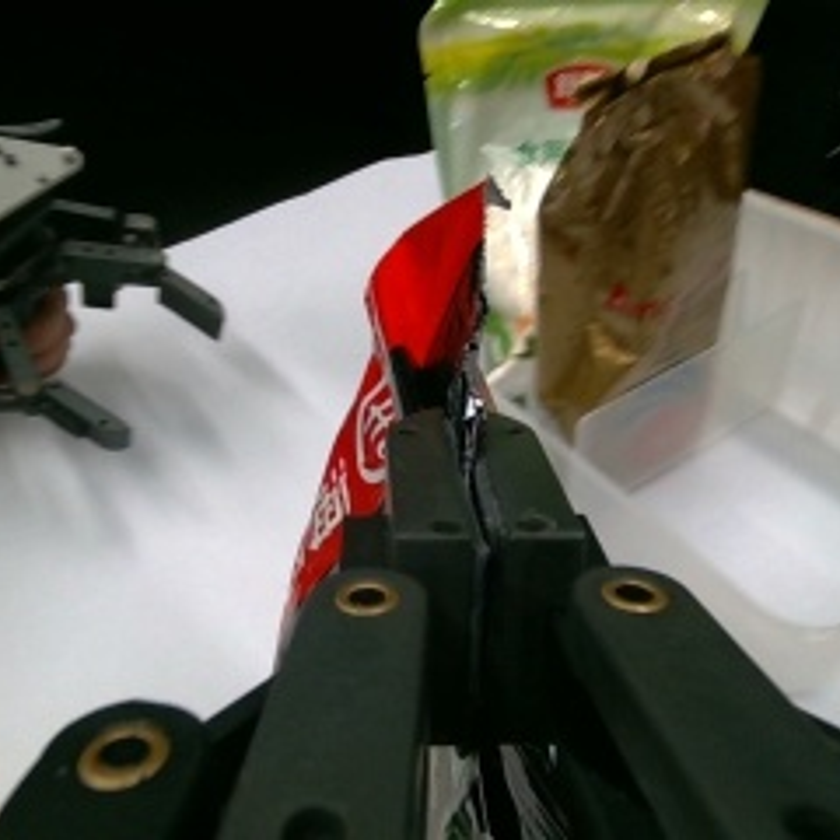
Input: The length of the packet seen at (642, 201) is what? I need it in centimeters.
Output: ~11.5 cm
